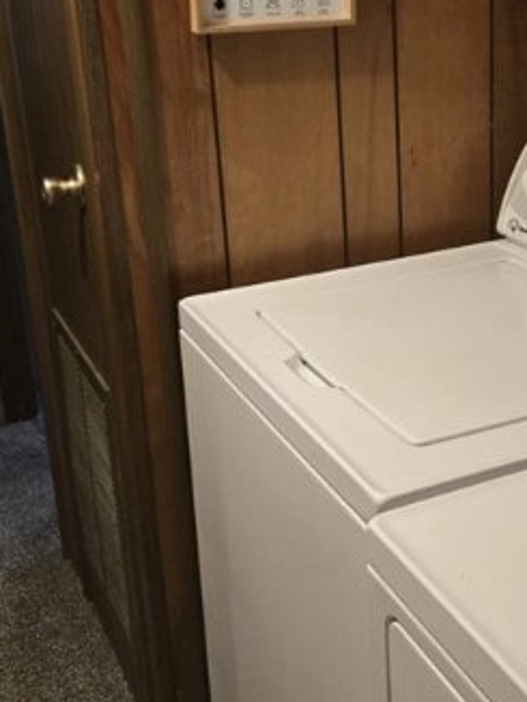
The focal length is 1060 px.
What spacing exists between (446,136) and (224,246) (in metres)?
0.40

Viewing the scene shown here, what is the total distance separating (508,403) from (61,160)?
3.33ft

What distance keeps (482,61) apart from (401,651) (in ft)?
3.31

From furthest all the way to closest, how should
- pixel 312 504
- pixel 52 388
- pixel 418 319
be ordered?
pixel 52 388 → pixel 418 319 → pixel 312 504

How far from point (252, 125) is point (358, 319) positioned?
1.18 feet

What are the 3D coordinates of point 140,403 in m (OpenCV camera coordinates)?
(-0.18, 0.07, 1.63)

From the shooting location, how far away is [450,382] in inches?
45.4

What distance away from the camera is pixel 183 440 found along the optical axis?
5.42ft

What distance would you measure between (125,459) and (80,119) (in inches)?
20.5

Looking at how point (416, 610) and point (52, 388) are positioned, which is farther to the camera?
point (52, 388)

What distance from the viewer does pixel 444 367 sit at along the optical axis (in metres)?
1.19

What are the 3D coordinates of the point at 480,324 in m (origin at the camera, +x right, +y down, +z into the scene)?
(0.27, -0.03, 1.31)

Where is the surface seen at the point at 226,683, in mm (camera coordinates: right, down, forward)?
(-49, 491, 1651)

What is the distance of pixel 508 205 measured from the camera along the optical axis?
1.58m

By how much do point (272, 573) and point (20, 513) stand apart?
1.53 metres

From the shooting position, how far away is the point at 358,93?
5.14 ft

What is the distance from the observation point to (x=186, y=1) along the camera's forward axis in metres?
1.43

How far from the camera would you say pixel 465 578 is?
84 centimetres

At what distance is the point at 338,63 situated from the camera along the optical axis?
1538 mm

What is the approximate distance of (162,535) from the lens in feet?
5.58

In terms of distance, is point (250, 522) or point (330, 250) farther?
point (330, 250)

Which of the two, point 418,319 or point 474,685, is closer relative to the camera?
point 474,685

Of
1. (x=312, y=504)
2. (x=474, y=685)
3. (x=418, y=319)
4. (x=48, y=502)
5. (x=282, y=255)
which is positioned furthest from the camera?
(x=48, y=502)
